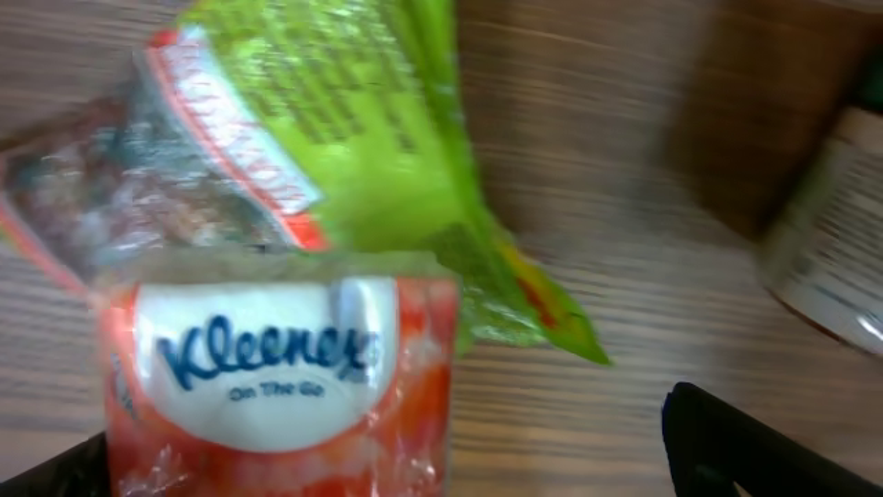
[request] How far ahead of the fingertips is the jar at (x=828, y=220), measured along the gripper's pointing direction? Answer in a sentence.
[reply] In the gripper's forward direction, the gap from the tips to the jar at (x=828, y=220) measures 45mm.
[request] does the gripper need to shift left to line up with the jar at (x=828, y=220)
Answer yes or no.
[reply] No.
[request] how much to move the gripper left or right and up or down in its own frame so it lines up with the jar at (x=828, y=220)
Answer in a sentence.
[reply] The alignment correction needed for the jar at (x=828, y=220) in the gripper's frame is 109mm to the right and 25mm up.
